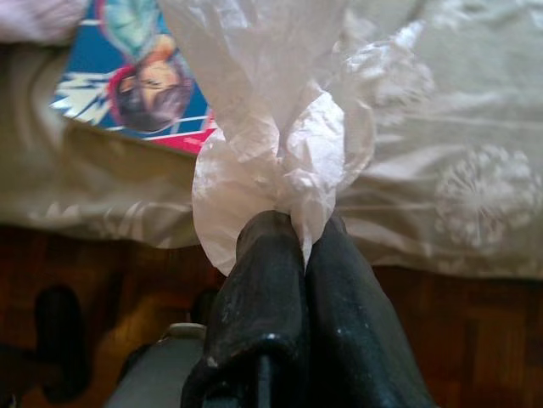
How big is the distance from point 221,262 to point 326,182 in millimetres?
61

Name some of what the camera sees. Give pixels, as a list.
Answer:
- thin white plastic bag (271, 110)

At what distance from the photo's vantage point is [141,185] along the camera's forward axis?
0.760 feet

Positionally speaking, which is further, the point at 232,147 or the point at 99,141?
the point at 99,141

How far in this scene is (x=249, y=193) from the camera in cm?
10.2

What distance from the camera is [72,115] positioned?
0.200 m

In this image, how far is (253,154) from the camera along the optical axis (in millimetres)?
94

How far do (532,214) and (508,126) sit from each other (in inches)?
3.17

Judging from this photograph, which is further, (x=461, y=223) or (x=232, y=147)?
(x=461, y=223)

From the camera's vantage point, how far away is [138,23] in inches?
8.07

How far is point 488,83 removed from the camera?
0.245 m

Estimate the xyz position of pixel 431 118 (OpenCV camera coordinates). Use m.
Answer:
(0.116, -0.058, 0.239)

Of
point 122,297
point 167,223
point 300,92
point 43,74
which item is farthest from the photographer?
point 122,297

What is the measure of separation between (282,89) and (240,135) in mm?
17

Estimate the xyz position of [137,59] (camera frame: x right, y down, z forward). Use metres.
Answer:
(-0.079, -0.085, 0.205)

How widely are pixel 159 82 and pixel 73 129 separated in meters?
0.063

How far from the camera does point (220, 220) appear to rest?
4.49 inches

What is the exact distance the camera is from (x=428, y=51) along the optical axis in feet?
0.783
